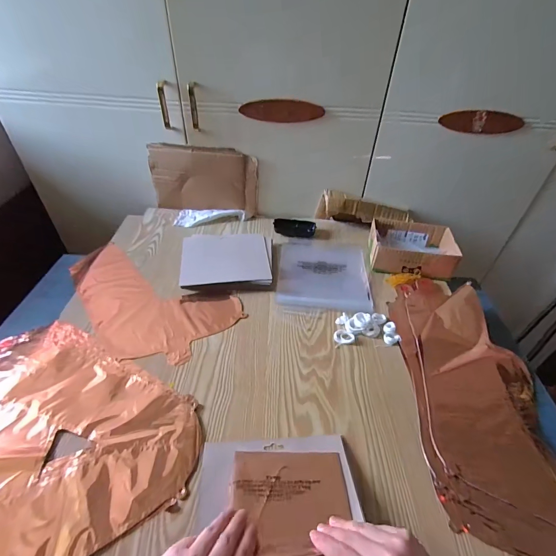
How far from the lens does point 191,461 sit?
430mm

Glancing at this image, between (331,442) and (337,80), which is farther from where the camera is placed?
(337,80)

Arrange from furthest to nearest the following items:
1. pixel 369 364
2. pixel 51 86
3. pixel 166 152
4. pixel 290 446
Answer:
pixel 51 86, pixel 166 152, pixel 369 364, pixel 290 446

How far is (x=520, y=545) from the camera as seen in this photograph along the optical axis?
384 mm

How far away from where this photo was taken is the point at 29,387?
1.640ft

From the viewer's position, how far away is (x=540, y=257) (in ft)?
3.796

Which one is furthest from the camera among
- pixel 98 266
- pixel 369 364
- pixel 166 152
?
pixel 166 152

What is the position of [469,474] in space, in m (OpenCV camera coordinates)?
(0.262, 0.269, 0.435)

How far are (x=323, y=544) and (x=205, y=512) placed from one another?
138 millimetres

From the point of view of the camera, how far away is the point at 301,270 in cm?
74.3

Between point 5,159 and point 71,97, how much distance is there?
0.379m

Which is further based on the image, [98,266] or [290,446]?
[98,266]

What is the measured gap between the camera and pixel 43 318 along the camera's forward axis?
2.150 ft

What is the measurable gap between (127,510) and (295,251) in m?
0.581

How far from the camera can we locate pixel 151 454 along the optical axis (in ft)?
1.434

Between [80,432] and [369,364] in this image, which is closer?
[80,432]

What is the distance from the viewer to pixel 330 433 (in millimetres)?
469

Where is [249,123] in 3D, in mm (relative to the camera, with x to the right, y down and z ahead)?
(-67, -370, 764)

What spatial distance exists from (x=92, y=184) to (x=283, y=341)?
0.886 meters

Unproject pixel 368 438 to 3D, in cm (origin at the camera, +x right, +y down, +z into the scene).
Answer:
(13.4, 23.5, 46.8)

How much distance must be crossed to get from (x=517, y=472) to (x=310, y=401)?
0.296 m

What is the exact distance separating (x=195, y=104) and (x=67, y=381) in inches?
24.43

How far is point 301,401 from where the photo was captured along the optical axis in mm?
505
